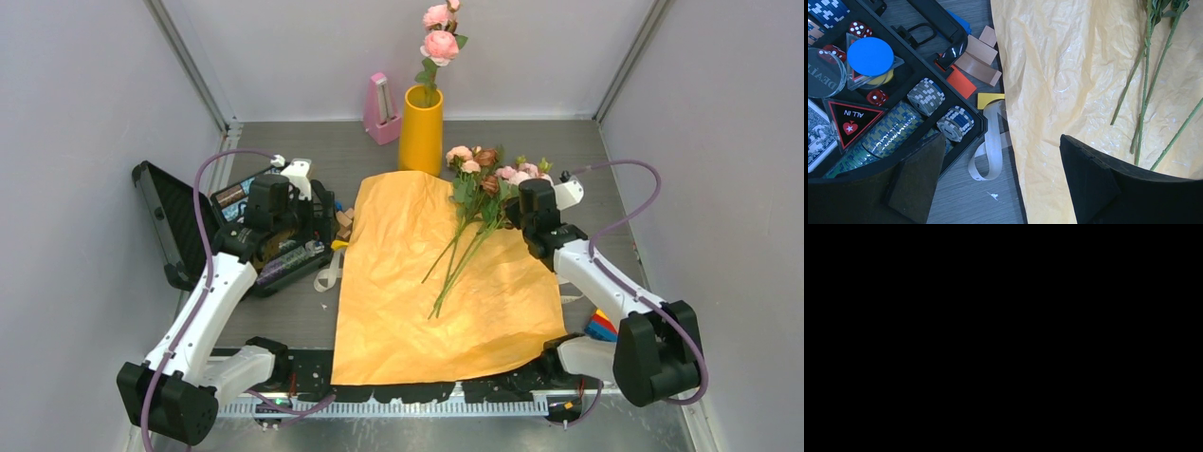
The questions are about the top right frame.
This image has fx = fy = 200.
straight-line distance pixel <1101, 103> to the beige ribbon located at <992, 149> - 21.1 centimeters
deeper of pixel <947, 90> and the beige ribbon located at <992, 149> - the beige ribbon located at <992, 149>
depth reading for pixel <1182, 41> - 38.5 centimeters
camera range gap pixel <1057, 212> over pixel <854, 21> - 9.3 centimeters
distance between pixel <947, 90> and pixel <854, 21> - 13.7 centimeters
